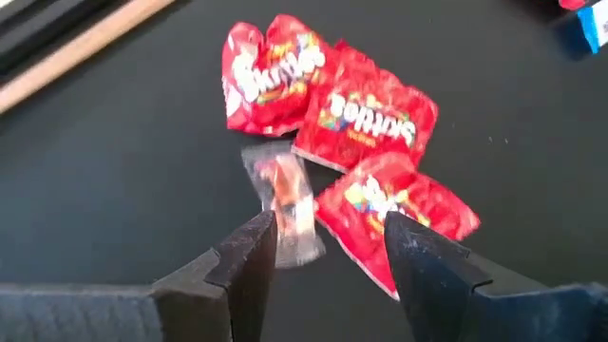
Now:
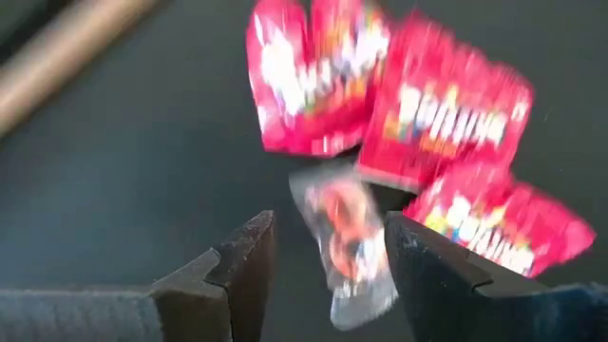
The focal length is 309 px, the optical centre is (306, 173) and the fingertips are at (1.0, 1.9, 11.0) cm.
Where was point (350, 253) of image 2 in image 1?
[284, 212]
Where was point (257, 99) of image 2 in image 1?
[226, 92]
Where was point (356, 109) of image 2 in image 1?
[297, 104]
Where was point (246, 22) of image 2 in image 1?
[223, 40]
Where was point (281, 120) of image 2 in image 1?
[241, 107]
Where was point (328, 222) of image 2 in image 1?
[270, 187]
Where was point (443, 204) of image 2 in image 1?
[361, 181]
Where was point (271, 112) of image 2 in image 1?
[234, 101]
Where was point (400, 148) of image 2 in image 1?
[330, 135]
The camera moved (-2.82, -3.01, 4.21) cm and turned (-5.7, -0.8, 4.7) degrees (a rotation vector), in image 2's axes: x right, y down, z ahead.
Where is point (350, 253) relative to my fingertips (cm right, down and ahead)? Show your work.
Match in image 1: (284, 212)
Lens distortion: small
Without the rotation = (284, 212) rotated by (5.7, 0.8, -4.7) degrees = (290, 183)
Disparity in y = 183 − 253 = -70 px
Pixels from centre = 183 − 173 = 10 px
Depth = (focal length × move down − pixels from centre × move ahead) ÷ disparity = (309 × (-3.01) − 10 × 4.21) ÷ (-70) = (-930.09 − 42.1) ÷ (-70) = -972.19 ÷ (-70) = 13.9 cm
Right of the camera = (x − centre x) × depth ÷ focal length = (350 − 306) × 13.9 ÷ 309 = 2.0 cm
Down from the camera = (y − centre y) × depth ÷ focal length = (253 − 173) × 13.9 ÷ 309 = 3.6 cm
Offset = (right, down, depth) − fingertips = (2.0, 3.6, 13.9) − (1.0, 1.9, 11.0) = (1.0, 1.7, 2.9) cm
Would the fingertips close on that exact spot? no
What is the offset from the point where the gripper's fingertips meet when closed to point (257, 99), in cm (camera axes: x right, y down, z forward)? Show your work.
Match in image 1: (226, 92)
Lens distortion: small
Without the rotation = (226, 92) rotated by (5.7, 0.8, -4.7) degrees = (220, 66)
Disparity in x = 220 − 257 = -37 px
Pixels from centre = 220 − 306 = -86 px
Depth = (focal length × move right − pixels from centre × move ahead) ÷ disparity = (309 × (-2.82) − (-86) × 4.21) ÷ (-37) = (-871.38 − (-362.06)) ÷ (-37) = -509.32 ÷ (-37) = 13.8 cm
Right of the camera = (x − centre x) × depth ÷ focal length = (257 − 306) × 13.8 ÷ 309 = -2.2 cm
Down from the camera = (y − centre y) × depth ÷ focal length = (99 − 173) × 13.8 ÷ 309 = -3.3 cm
Offset = (right, down, depth) − fingertips = (-2.2, -3.3, 13.8) − (1.0, 1.9, 11.0) = (-3.2, -5.2, 2.8) cm
Would the fingertips close on that exact spot? no
